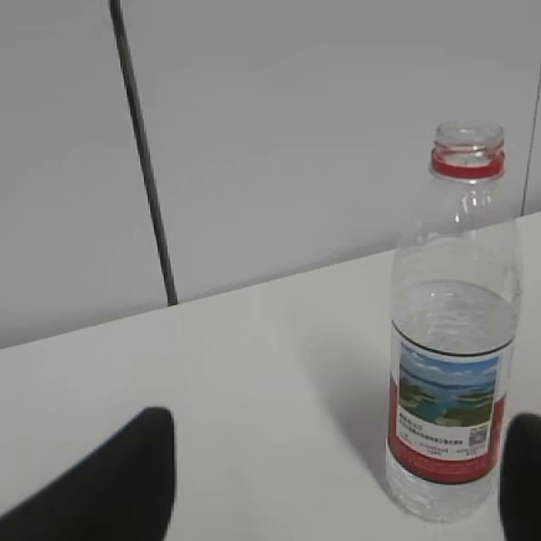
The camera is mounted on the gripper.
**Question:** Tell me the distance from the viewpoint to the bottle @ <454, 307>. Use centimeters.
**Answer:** Around 27.7 centimeters.

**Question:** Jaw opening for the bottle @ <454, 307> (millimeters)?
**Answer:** Around 58 millimeters.

